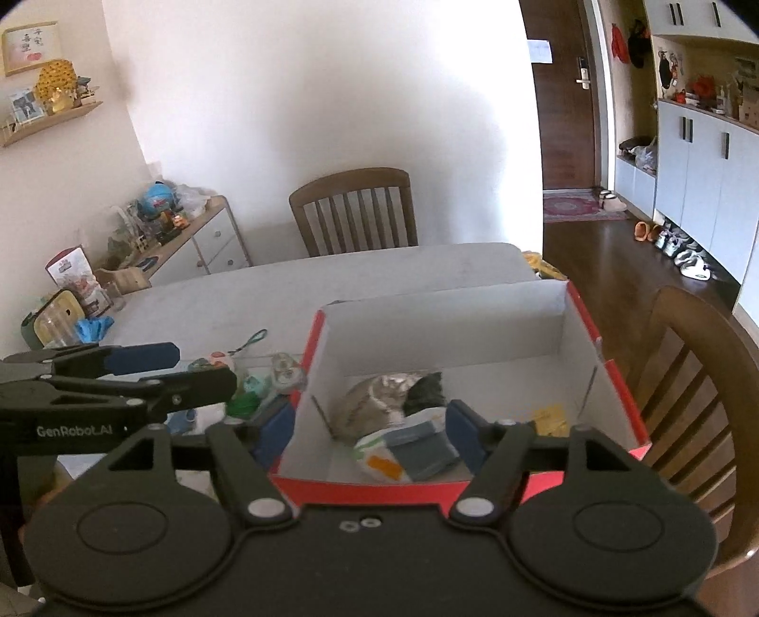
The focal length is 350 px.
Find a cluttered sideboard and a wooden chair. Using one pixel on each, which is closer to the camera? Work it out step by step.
Cluttered sideboard: pixel (189, 237), depth ~ 112.7 cm
Wooden chair: pixel (356, 213), depth ~ 131.7 cm
Compare the depths: 112.7 < 131.7
Answer: cluttered sideboard
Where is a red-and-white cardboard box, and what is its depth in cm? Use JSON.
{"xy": [446, 303], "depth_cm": 37.6}
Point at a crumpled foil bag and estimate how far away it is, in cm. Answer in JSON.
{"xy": [374, 404], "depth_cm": 32.6}
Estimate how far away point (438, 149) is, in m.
1.18
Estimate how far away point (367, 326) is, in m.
0.40
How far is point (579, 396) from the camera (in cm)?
32.0
